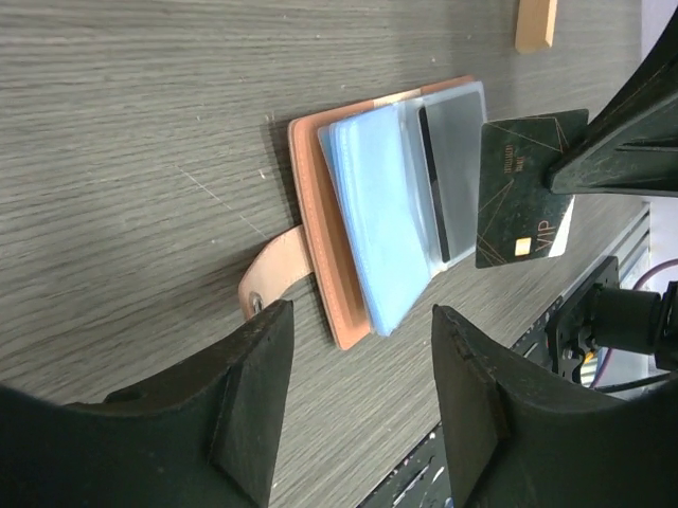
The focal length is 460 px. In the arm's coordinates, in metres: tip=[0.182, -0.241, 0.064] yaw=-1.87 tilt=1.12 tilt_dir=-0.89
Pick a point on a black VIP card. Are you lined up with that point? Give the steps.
Black VIP card: at (522, 212)
Spot straight below the gripper: (264, 298)
Error right in the picture ≈ 0.125 m
Error up in the picture ≈ 0.039 m
Picture right, in the arm's axes = (cos(yaw), sin(yaw)) = (cos(-1.87), sin(-1.87)) = (-0.295, -0.956)
Picture up, in the arm's axes = (-sin(yaw), cos(yaw)) = (0.956, -0.295)
Move = error right * picture right + error up * picture up = 0.125 * (-0.295, -0.956) + 0.039 * (0.956, -0.295) = (0.000, -0.131) m
New position = tip + move = (0.182, -0.241) + (0.000, -0.131) = (0.182, -0.372) m
Distance to move = sqrt(0.000^2 + (-0.131)^2) = 0.131 m
Lined up (within 0.02 m)? 0.131 >= 0.02, so no
